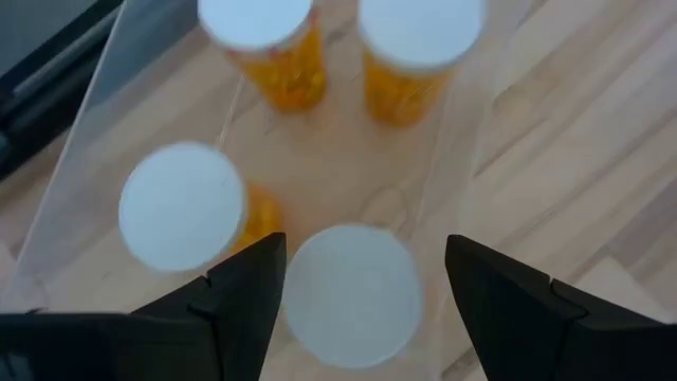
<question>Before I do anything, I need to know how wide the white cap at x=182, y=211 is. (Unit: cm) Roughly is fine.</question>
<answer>4 cm</answer>
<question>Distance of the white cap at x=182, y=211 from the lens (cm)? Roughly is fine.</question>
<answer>12 cm</answer>
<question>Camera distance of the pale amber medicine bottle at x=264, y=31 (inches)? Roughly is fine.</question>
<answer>5 in</answer>
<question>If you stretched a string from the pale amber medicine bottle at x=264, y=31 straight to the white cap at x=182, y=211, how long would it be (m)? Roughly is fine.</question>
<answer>0.07 m</answer>
